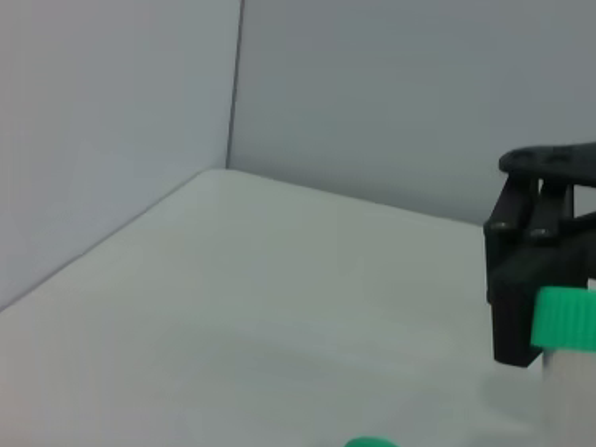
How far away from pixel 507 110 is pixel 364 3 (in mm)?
141

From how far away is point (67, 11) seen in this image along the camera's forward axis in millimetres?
553

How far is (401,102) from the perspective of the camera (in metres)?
0.795

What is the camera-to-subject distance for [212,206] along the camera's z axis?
2.515 feet

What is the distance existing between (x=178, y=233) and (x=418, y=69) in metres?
0.236

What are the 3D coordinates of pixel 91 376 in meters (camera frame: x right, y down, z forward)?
(-0.111, 0.082, 0.522)

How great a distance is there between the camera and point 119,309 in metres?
0.594

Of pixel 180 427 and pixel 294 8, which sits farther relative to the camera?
pixel 294 8

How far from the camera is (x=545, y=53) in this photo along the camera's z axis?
74.7cm

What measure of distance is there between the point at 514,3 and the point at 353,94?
146 millimetres

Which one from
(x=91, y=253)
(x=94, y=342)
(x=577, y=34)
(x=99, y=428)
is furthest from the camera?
(x=577, y=34)

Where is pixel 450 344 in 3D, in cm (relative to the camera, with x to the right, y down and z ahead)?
(9.8, 7.7, 61.3)

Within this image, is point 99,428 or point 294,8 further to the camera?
point 294,8

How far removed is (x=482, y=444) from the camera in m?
0.514

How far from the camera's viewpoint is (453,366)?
1.921 feet

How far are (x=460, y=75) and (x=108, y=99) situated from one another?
0.291m

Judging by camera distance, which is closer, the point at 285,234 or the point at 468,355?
the point at 468,355

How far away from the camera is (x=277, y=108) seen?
32.63 inches

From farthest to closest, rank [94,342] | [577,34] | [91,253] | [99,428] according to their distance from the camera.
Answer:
[577,34] → [91,253] → [94,342] → [99,428]

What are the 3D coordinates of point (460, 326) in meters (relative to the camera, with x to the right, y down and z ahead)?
(0.108, 0.069, 0.636)

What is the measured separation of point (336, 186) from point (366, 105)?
7.7 centimetres

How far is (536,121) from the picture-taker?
30.24 inches

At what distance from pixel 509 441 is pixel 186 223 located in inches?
12.28
